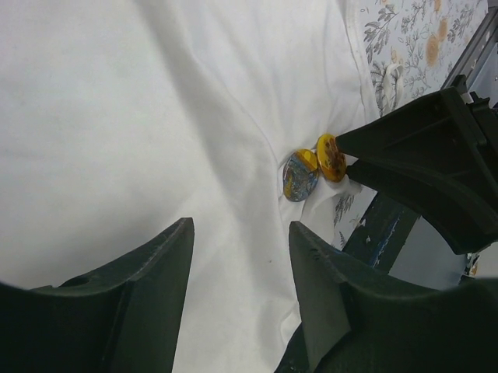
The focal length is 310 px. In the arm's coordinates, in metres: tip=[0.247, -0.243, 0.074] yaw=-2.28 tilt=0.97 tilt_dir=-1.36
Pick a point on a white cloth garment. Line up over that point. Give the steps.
White cloth garment: at (151, 113)
Spot straight below the gripper: (183, 207)
Gap right in the picture ≈ -0.021 m
Gap up in the picture ≈ 0.056 m
Picture right, in the arm's axes = (cos(yaw), sin(yaw)) = (cos(-2.28), sin(-2.28)) = (-0.651, -0.759)
Picture up, in the arm's axes = (-sin(yaw), cos(yaw)) = (0.759, -0.651)
Move = gap right · picture right + gap up · picture up = -0.021 · (-0.651, -0.759) + 0.056 · (0.759, -0.651) = (0.056, -0.021) m
New position = tip + move = (0.247, -0.243) + (0.056, -0.021) = (0.303, -0.264) m
Distance to move = √(0.056² + (-0.021)²) = 0.060 m
Lined up before moving (within 0.02 m)? 0.060 ≥ 0.02, so no
